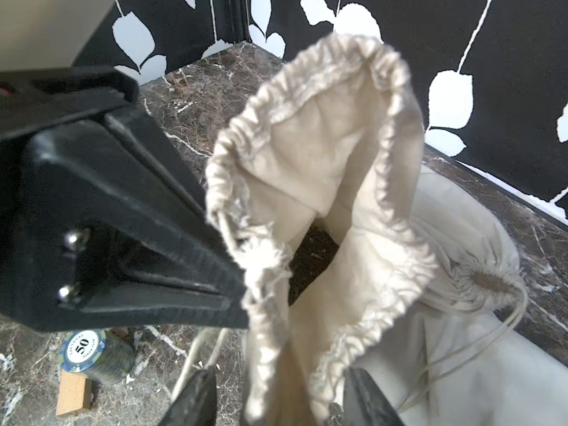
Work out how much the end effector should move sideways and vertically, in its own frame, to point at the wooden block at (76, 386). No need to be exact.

20 centimetres to the left / 19 centimetres down

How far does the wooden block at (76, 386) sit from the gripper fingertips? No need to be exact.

30 centimetres

